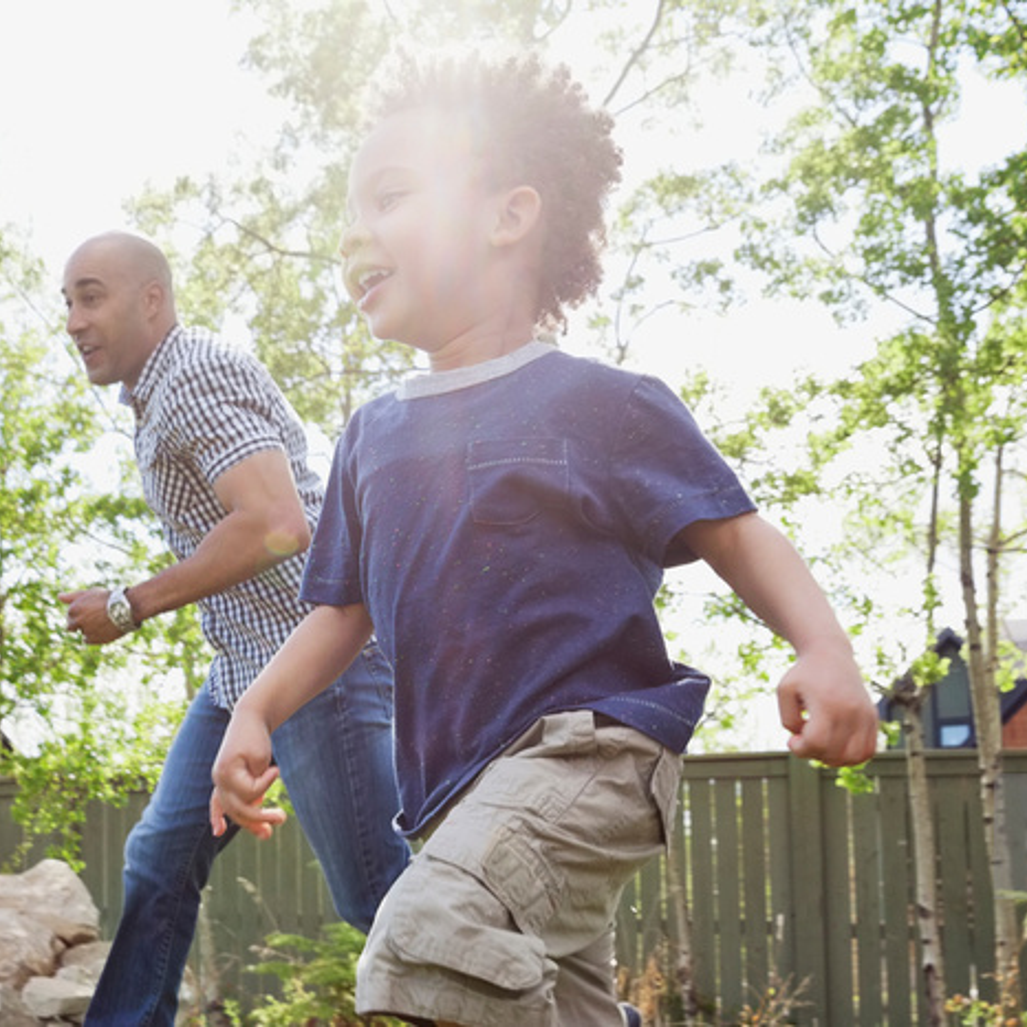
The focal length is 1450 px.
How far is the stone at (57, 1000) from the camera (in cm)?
593.0
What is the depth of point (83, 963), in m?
6.840
